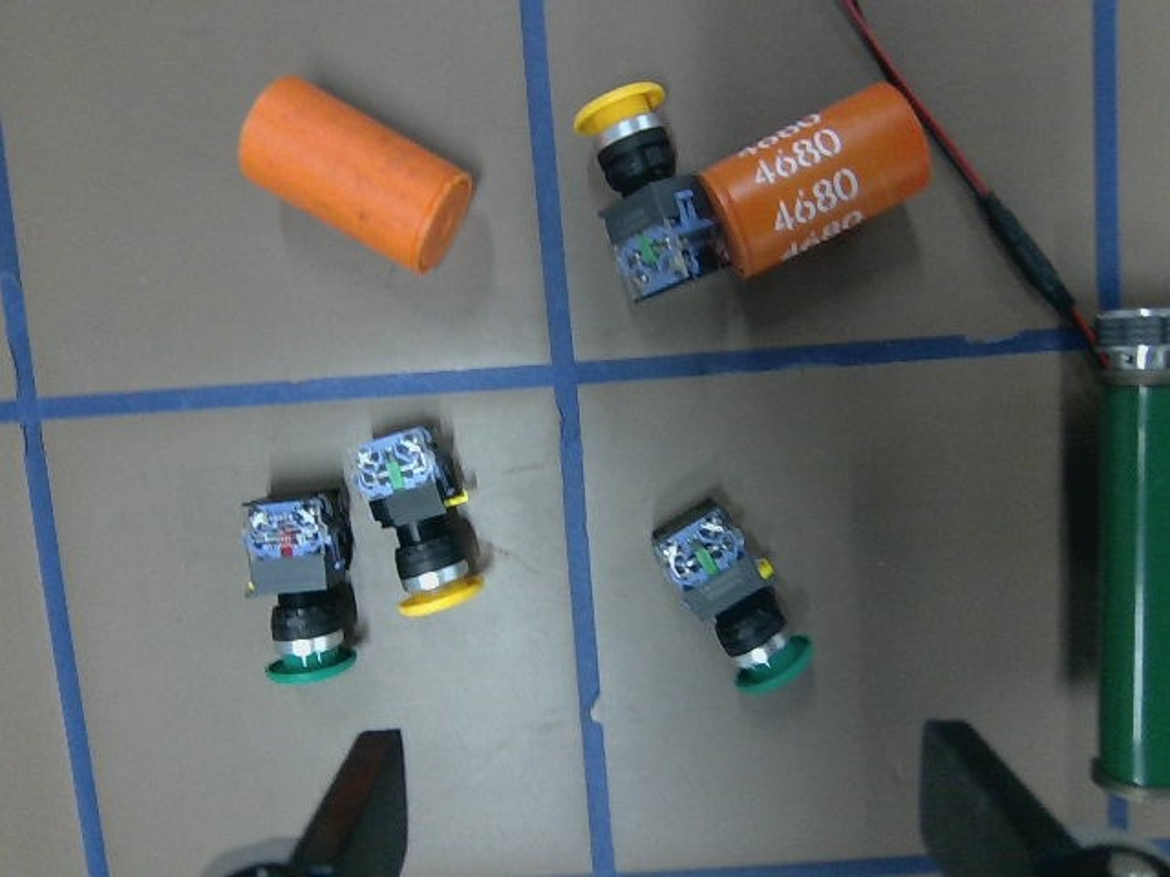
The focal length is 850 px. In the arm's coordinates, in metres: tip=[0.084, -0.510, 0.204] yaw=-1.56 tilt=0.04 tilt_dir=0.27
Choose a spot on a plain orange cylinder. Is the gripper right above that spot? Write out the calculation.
Plain orange cylinder: at (319, 154)
Spot straight below the gripper: (626, 532)
Gap right in the image ≈ -0.115 m
Gap up in the image ≈ 0.157 m
Image right, in the arm's axes = (cos(yaw), sin(yaw)) = (cos(-1.56), sin(-1.56)) = (0.011, -1.000)
Image up, in the arm's axes = (-sin(yaw), cos(yaw)) = (1.000, 0.011)
Move = gap right × image right + gap up × image up = -0.115 × (0.011, -1.000) + 0.157 × (1.000, 0.011) = (0.156, 0.117) m
Goal = tip + move = (0.084, -0.510) + (0.156, 0.117) = (0.240, -0.393) m
Distance to move = √(0.156² + 0.117²) = 0.195 m
Lined up (within 0.02 m)? 0.195 ≥ 0.02, so no
